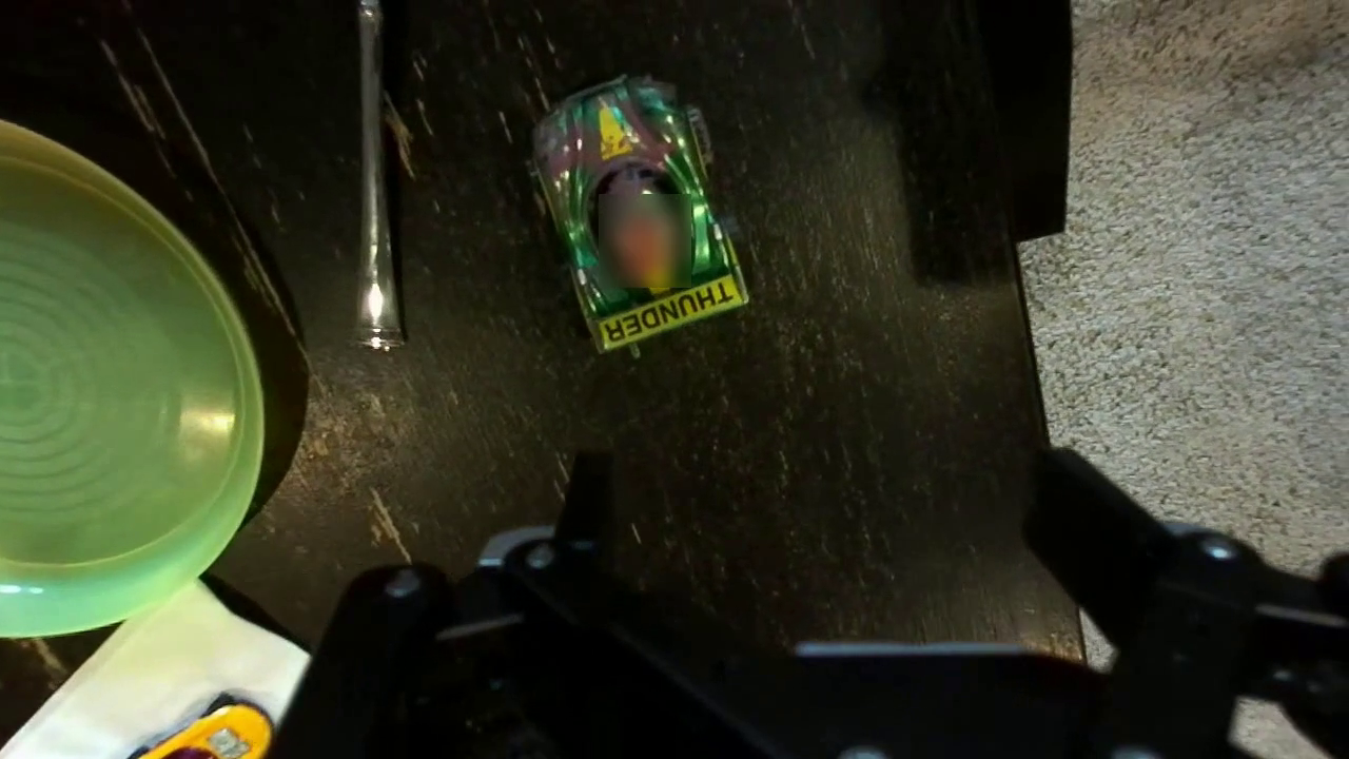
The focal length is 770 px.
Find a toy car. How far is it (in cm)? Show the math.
Position in the image: (620, 140)
Opposite edges: (597, 86), (679, 324)
Span in the image = sqrt((679 - 597)^2 + (324 - 86)^2) = 252 px
Actual span ≈ 8.0 cm
Depth = focal length * actual span / span in the image = 770 * 8.0 / 252 = 24.4 cm
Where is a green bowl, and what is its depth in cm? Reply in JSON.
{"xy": [129, 365], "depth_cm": 27.7}
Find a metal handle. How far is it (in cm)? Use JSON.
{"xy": [376, 307], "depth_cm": 27.8}
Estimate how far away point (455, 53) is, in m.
0.257
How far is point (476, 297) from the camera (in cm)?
28.2
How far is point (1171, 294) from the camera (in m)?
0.721
